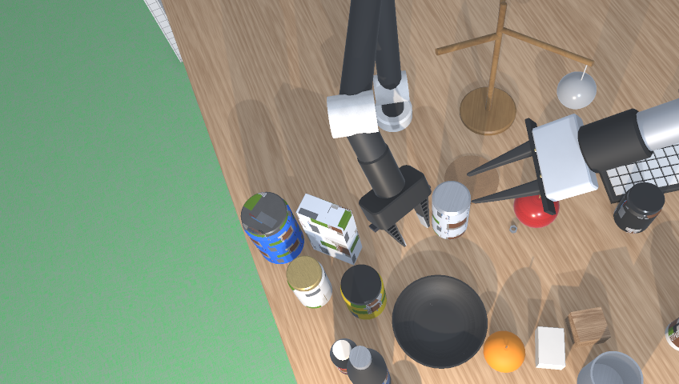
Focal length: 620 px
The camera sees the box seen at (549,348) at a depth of 1013 millimeters.
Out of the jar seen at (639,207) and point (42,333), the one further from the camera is point (42,333).
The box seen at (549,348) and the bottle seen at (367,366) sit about 342 millimeters from each other.
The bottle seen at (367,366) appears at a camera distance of 860 millimeters.
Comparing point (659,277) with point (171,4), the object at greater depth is point (171,4).
